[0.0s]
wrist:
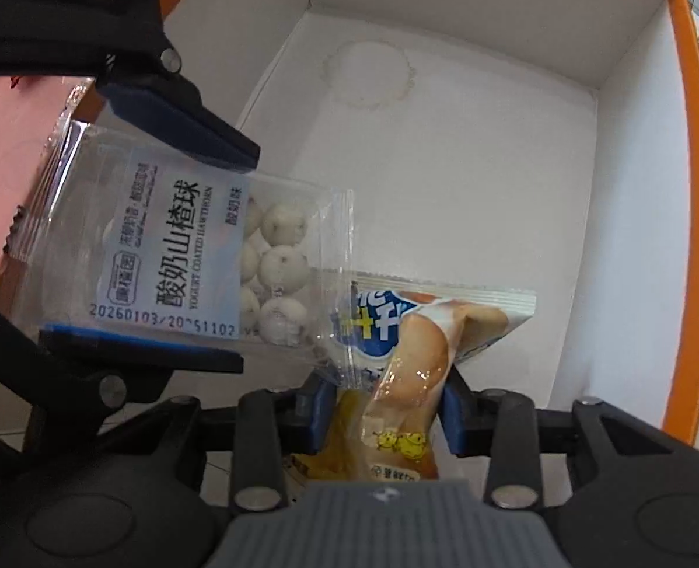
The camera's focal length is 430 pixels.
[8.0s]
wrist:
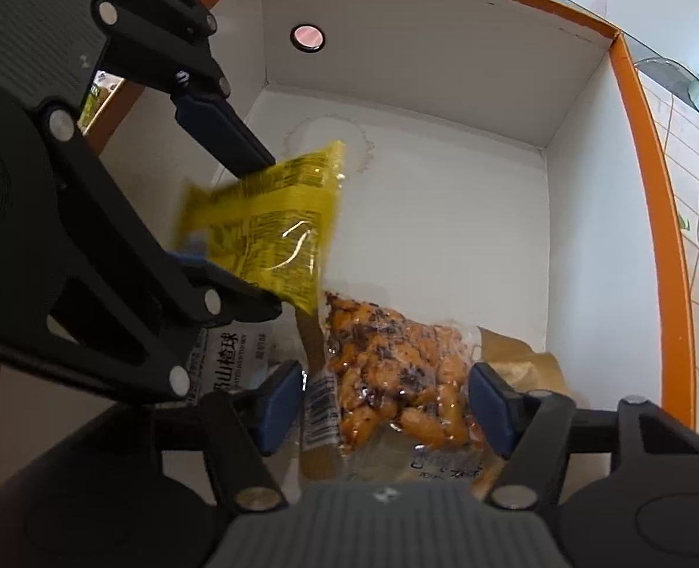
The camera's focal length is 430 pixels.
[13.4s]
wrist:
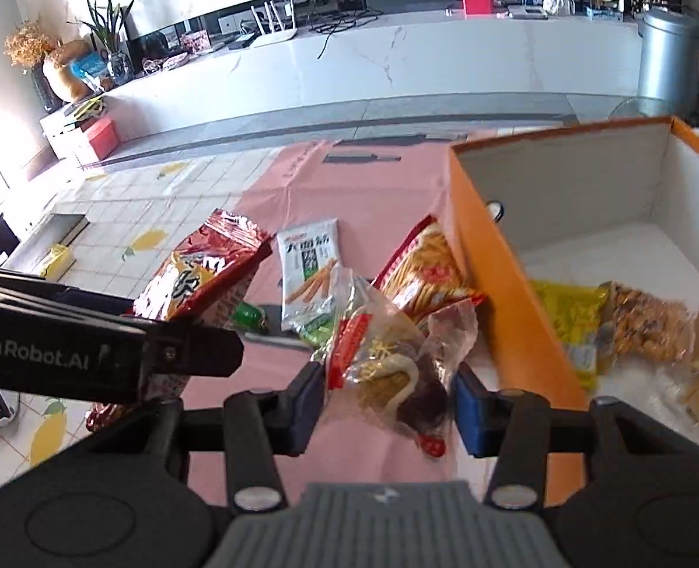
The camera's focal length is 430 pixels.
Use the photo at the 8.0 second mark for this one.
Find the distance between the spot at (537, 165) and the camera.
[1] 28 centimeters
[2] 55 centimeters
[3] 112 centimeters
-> [1] 28 centimeters
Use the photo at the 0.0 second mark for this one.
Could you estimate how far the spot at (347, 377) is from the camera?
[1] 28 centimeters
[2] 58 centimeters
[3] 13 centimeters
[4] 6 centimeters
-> [3] 13 centimeters
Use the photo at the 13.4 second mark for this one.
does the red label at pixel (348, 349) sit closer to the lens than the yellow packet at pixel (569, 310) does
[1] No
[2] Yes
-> [2] Yes
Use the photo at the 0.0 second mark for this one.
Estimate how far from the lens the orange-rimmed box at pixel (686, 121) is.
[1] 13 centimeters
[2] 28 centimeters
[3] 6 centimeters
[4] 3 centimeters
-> [1] 13 centimeters
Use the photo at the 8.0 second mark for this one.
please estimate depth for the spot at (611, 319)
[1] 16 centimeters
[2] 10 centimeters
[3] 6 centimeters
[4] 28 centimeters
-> [1] 16 centimeters
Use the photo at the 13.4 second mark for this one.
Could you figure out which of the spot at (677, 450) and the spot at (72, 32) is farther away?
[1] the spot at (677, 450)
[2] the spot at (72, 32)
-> [2] the spot at (72, 32)
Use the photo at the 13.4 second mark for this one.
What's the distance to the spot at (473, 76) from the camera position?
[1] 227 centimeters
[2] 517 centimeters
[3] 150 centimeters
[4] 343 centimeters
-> [3] 150 centimeters
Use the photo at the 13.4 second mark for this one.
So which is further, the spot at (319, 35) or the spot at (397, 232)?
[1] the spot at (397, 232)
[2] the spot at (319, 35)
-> [2] the spot at (319, 35)
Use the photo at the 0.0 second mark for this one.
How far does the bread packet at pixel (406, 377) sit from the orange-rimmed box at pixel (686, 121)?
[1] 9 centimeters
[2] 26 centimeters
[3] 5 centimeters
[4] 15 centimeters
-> [4] 15 centimeters
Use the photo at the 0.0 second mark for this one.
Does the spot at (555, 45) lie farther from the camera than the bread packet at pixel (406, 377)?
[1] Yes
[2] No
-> [1] Yes
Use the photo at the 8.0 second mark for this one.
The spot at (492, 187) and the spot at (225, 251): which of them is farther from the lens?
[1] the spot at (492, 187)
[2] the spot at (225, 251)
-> [1] the spot at (492, 187)
